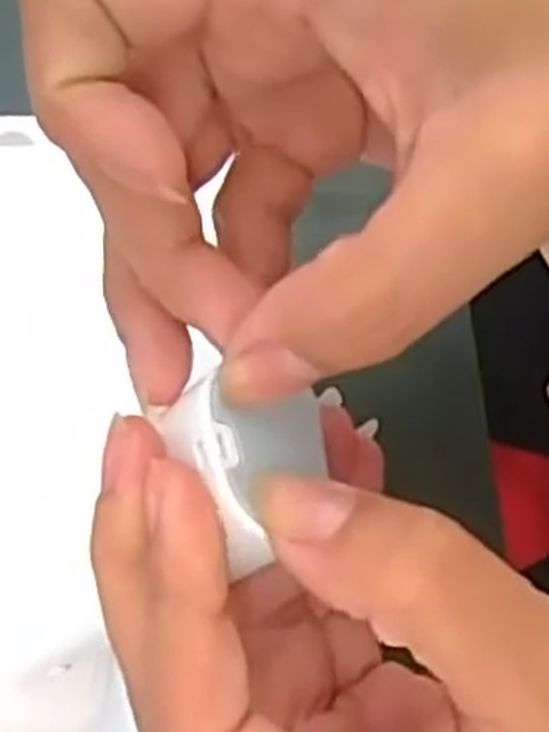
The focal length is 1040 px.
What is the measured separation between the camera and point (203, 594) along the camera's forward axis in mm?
159

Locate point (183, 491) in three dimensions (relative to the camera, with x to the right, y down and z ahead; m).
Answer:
(-0.015, 0.020, 0.166)

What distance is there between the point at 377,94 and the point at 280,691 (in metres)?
0.105

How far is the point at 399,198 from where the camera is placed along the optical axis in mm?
155

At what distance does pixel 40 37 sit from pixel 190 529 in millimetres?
78

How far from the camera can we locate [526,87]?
151 mm

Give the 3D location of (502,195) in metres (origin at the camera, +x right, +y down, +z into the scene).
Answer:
(0.032, -0.024, 0.151)

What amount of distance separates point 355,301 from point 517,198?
0.027 metres

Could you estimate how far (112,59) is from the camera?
5.93 inches

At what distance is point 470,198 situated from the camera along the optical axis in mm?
150

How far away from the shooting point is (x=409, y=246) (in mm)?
152

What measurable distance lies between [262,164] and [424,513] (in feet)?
0.239

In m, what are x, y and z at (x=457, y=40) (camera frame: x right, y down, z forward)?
(0.026, -0.047, 0.151)

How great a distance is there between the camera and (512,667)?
15.5 cm

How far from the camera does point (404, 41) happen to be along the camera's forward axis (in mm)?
151

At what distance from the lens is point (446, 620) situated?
0.152m
